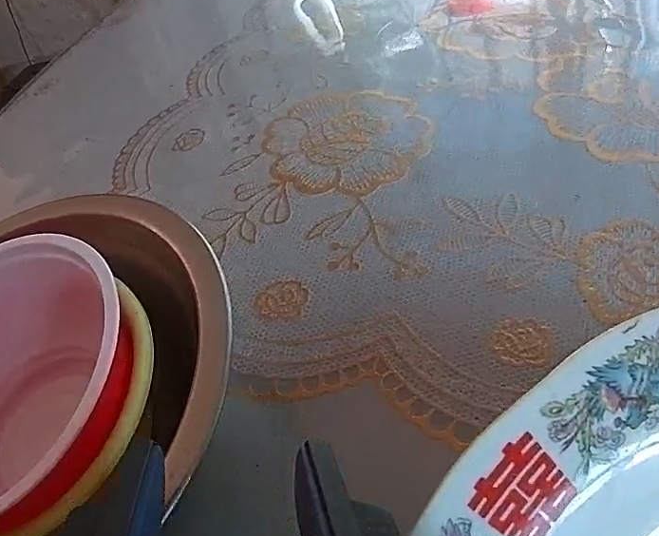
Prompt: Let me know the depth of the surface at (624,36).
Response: 12.2 inches.

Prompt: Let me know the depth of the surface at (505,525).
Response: 4.2 inches.

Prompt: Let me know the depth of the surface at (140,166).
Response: 12.7 inches.

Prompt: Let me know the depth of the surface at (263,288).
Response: 9.3 inches.

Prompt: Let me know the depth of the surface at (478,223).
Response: 9.2 inches.

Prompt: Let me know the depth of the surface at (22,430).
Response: 7.8 inches.

